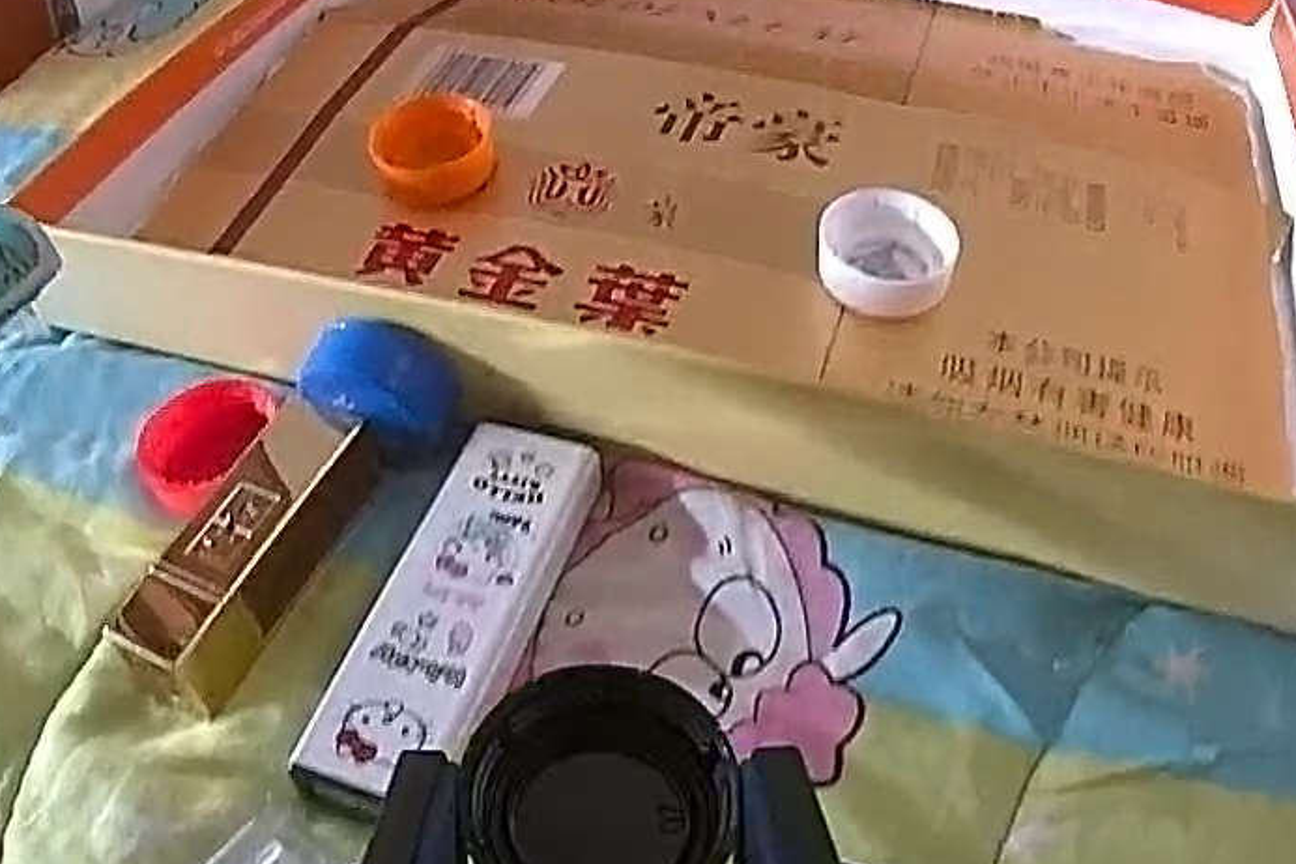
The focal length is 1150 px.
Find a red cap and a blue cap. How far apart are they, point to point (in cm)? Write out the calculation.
Red cap: pixel (202, 438), depth: about 22.5 cm
Blue cap: pixel (380, 373), depth: about 20.6 cm
Difference across the image: about 4.3 cm
Depth difference = 22.5 - 20.6 = 1.9 cm
Distance = sqrt(difference across the image^2 + depth difference^2) = sqrt(4.3^2 + 1.9^2) = 4.7 cm
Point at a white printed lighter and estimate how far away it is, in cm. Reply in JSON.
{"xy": [459, 612], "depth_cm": 18.8}
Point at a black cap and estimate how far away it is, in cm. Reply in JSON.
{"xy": [604, 827], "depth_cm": 12.0}
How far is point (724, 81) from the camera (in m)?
0.298
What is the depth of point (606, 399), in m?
0.206
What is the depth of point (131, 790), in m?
0.175
